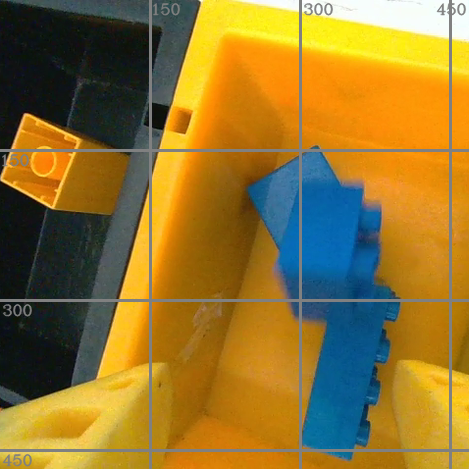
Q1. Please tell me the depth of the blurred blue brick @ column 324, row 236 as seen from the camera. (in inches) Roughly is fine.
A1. About 5 inches

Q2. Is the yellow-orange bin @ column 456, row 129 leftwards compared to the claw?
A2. No

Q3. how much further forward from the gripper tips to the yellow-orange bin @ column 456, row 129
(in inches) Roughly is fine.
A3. About 2 inches

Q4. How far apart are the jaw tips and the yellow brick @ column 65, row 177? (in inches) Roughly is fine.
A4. About 5 inches

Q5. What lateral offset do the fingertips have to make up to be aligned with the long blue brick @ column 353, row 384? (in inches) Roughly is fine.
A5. Right 1 inch

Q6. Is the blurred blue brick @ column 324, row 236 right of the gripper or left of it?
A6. Right

